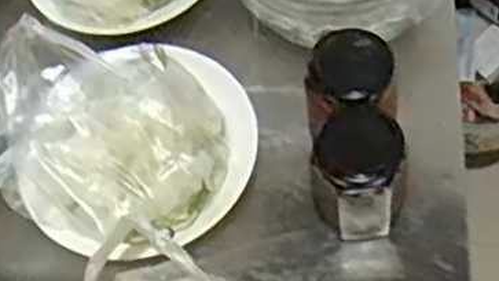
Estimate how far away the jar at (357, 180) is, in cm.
65.3
